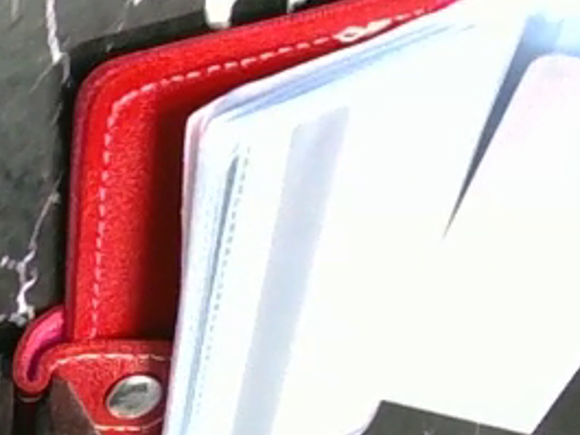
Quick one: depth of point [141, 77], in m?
0.122 m
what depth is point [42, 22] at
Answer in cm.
11.1 cm
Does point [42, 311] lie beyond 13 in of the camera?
no
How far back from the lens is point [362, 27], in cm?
14.3 cm
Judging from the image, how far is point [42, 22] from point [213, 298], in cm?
5.3 cm
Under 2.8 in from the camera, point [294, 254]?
no
